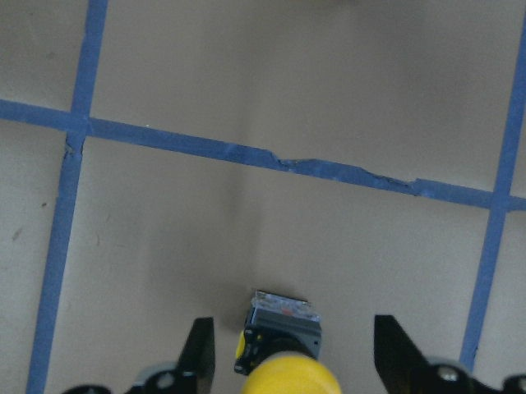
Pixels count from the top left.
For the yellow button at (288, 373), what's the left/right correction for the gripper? 0.3 cm left, more or less.
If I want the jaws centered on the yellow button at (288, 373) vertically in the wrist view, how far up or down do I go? About 0.5 cm down.
